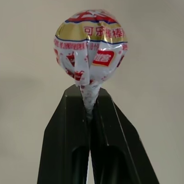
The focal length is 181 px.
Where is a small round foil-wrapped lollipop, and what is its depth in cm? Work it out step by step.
Position in the image: (90, 46)
Edges: (68, 74), (127, 43)
Size in pixels = sqrt((127 - 68)**2 + (74 - 43)**2) = 67 px
True size ~ 2.7 cm
Depth = focal length * true size / size in pixels = 181 * 2.7 / 67 = 7.3 cm
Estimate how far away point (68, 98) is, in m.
0.073
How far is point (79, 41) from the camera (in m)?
0.067
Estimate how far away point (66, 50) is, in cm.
6.9
